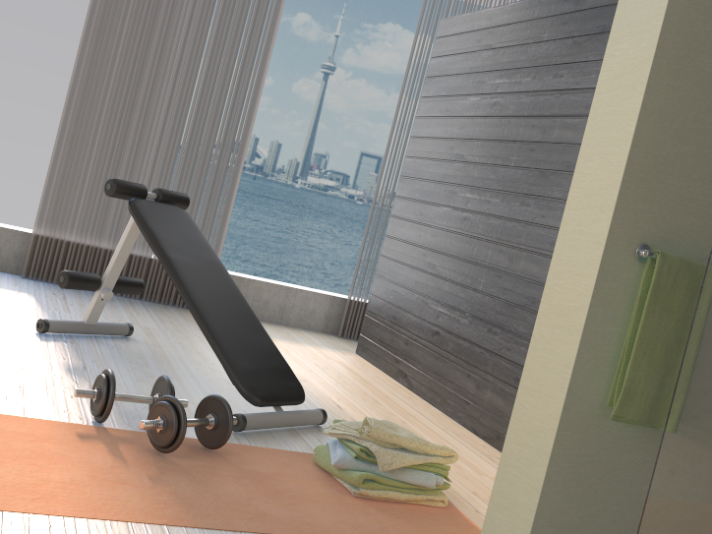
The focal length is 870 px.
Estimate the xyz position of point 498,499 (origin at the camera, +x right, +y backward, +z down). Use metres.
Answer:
(0.37, -2.30, 0.61)

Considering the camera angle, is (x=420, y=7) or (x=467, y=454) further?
(x=420, y=7)

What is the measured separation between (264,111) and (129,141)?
30.6 m

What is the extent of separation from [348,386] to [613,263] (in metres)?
2.46

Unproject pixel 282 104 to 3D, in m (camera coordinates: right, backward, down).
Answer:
(-2.97, -35.14, -6.58)

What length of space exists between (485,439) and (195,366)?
1.36 m

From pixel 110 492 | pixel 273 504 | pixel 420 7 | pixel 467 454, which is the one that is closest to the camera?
pixel 110 492

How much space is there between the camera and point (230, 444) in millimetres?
3000

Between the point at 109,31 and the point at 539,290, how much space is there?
2.99 m

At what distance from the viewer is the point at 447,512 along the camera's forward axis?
2.85 metres

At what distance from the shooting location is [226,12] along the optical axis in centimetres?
532

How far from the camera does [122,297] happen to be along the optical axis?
5347 millimetres

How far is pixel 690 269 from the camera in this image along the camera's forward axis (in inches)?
84.1

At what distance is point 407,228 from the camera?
203 inches

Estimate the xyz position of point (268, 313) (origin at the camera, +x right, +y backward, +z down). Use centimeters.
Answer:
(-57, -580, 30)

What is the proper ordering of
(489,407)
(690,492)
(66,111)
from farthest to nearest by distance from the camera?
(66,111) > (489,407) > (690,492)

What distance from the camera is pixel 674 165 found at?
2.15 metres

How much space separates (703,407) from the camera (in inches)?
69.6

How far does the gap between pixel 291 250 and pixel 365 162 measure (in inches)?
182

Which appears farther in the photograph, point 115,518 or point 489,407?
point 489,407

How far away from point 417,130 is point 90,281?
7.43 feet

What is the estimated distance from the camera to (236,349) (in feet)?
11.1

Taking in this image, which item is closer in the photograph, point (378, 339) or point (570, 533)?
point (570, 533)
